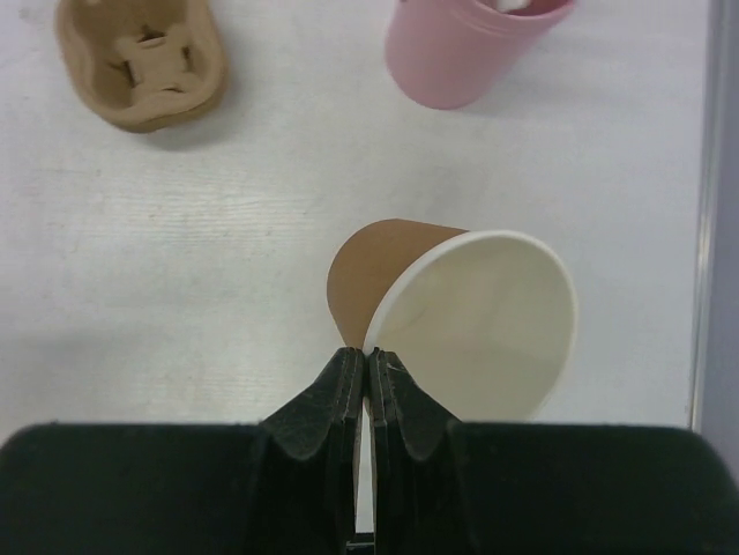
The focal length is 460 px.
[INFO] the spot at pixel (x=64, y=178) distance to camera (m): 0.369
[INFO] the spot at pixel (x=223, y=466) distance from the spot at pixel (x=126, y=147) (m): 0.410
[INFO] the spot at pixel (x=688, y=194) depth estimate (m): 0.447
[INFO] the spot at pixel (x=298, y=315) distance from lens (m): 0.399
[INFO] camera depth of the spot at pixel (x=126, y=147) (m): 0.374
